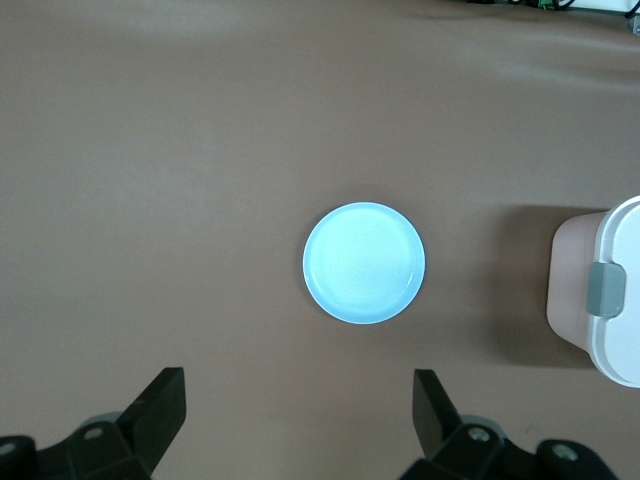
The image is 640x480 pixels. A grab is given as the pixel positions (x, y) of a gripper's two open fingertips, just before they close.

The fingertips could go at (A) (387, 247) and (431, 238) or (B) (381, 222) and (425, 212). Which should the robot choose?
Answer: A

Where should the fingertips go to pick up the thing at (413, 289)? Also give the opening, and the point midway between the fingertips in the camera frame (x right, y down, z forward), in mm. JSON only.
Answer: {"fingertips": [[390, 249], [432, 253]], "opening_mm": 67, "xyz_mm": [139, 12, 607]}

